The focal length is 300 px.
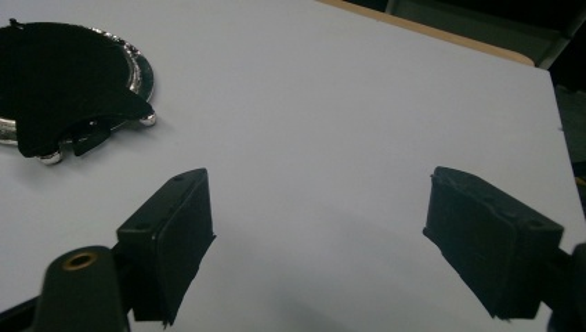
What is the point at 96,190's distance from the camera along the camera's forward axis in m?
0.16

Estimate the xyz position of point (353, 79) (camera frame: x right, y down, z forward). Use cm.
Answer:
(5.6, -7.9, 27.7)

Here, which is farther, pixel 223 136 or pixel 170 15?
pixel 170 15

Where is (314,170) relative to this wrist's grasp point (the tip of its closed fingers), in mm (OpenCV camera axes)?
(5, -3, 79)

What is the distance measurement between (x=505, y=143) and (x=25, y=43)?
0.37 meters

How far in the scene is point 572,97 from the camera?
4.881ft

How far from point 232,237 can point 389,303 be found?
81 millimetres

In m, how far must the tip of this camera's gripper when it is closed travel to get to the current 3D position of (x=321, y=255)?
0.05

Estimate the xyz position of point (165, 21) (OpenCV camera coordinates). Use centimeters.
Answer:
(-13.2, -14.9, 30.9)

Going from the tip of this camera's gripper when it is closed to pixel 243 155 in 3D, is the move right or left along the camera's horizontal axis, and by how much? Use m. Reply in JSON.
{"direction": "left", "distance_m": 0.040}

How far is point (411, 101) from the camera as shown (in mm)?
265

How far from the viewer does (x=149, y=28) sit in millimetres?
294

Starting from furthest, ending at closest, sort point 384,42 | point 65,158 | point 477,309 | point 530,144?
point 384,42
point 530,144
point 65,158
point 477,309

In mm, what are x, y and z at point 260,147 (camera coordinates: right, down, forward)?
(-21, -12, 199)

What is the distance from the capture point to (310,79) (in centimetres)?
26.7

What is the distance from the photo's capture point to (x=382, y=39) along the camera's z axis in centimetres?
35.3

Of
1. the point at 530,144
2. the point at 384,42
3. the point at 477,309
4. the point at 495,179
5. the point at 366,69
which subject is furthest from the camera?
the point at 384,42

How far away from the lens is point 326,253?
0.15 meters

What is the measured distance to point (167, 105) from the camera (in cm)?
21.7

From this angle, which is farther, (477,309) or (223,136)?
(223,136)

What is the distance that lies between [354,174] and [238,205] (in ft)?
0.25

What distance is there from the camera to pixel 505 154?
0.757 feet

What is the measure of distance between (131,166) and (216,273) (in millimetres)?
85

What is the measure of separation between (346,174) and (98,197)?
141 millimetres

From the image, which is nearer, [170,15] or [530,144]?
[530,144]

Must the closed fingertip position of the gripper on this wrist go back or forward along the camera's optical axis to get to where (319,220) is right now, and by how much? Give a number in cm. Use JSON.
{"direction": "forward", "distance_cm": 5.3}

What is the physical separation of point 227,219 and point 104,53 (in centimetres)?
16.8
